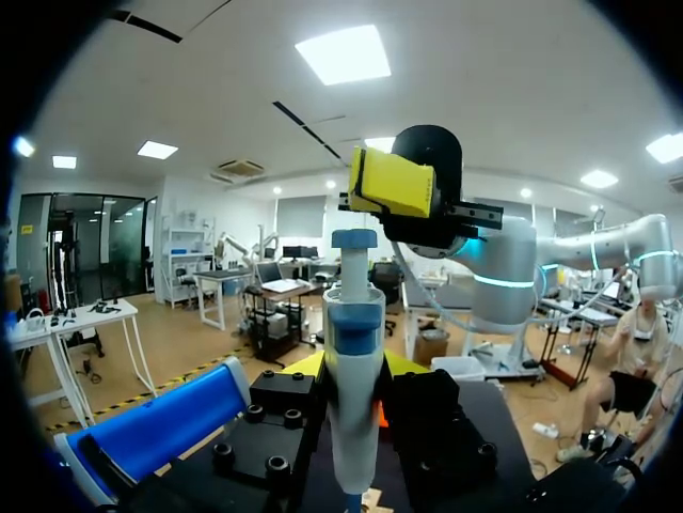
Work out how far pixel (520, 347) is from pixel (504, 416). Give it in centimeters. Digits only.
200.4
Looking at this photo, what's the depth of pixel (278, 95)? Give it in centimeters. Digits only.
161.0
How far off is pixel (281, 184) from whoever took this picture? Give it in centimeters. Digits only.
452.0
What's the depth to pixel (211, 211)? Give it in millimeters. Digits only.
4303
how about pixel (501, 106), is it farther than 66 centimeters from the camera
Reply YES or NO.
YES.
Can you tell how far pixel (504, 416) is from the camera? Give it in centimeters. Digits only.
41.5
